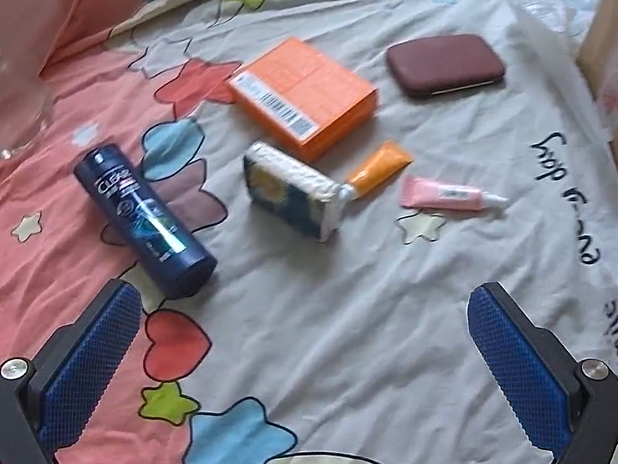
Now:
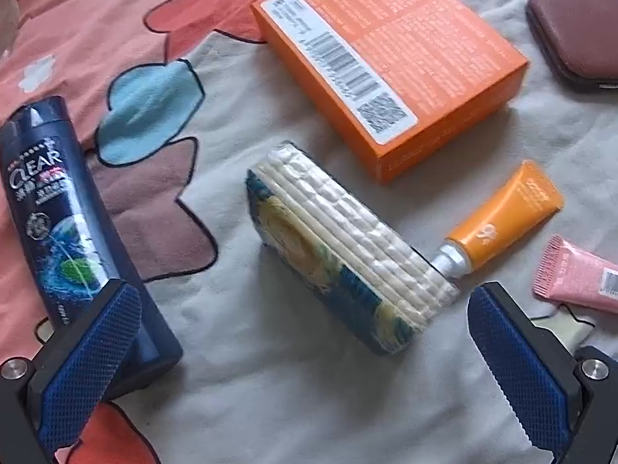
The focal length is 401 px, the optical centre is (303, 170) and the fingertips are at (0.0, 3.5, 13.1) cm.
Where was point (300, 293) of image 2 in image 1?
[274, 222]
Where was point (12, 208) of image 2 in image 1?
[102, 204]
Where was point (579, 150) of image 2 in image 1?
[421, 131]
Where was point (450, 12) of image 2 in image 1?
[332, 71]
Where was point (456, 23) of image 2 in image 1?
[336, 76]
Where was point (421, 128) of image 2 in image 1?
[320, 131]
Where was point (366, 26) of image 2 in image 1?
[288, 86]
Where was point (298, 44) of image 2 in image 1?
[254, 100]
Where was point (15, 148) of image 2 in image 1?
[90, 175]
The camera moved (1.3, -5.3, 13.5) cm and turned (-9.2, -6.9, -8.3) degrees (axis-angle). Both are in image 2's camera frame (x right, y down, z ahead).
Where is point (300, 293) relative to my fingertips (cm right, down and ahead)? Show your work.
Same point in image 1: (274, 222)
Lens distortion: small
With the camera's turn undone = (274, 222) rotated by (9.2, 6.9, 8.3) degrees = (320, 156)
Disparity in y = 156 - 293 = -137 px
Pixels from centre = 156 - 170 = -14 px
Depth = (focal length * move down - pixels from centre * move ahead) / disparity = (401 * (-5.3) - (-14) * 13.5) / (-137) = (-2125.3 - (-189)) / (-137) = -1936.3 / (-137) = 14.1 cm
Right of the camera = (x - centre x) * depth / focal length = (300 - 303) * 14.1 / 401 = -0.1 cm
Down from the camera = (y - centre y) * depth / focal length = (293 - 170) * 14.1 / 401 = 4.3 cm
From the fingertips = (right, down, depth) - fingertips = (-0.1, 4.3, 14.1) - (0.0, 3.5, 13.1) = (-0.1, 0.8, 1.0) cm
Is that point where the fingertips would close? maybe
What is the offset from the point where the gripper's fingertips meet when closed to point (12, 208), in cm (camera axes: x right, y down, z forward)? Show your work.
Same point in image 1: (102, 204)
Lens distortion: too large to triangulate
Depth by eye: about 13.4 cm
Right of the camera: about -12.1 cm
Down from the camera: about 1.6 cm
From the fingertips = (right, down, depth) - fingertips = (-12.1, 1.6, 13.4) - (0.0, 3.5, 13.1) = (-12.1, -1.9, 0.3) cm
Is that point where the fingertips would close? no
